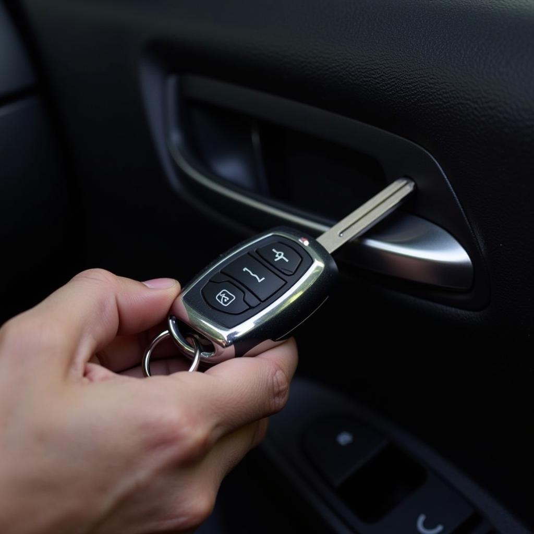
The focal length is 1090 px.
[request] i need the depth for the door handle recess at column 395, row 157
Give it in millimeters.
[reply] 448mm
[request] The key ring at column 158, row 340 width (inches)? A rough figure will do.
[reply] 1in
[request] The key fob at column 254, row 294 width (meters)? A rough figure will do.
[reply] 0.04m
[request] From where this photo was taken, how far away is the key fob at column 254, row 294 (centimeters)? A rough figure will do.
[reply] 42cm
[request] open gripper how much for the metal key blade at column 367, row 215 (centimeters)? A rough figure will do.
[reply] 1cm
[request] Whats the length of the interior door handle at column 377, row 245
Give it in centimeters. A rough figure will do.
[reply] 13cm
